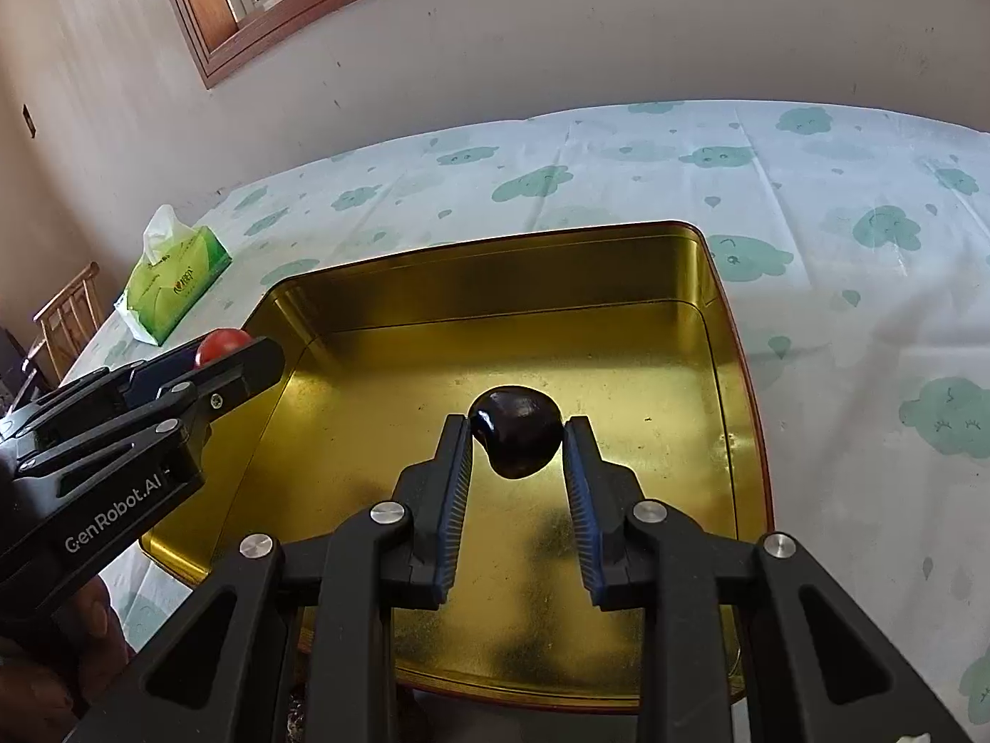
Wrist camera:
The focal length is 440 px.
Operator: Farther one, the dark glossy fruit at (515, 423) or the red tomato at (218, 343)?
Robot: The red tomato
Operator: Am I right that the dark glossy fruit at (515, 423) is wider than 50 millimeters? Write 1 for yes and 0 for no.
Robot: 0
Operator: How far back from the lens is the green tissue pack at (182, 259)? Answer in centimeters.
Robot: About 35.8 centimeters
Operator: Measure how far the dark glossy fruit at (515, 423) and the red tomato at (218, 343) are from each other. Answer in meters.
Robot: About 0.124 meters
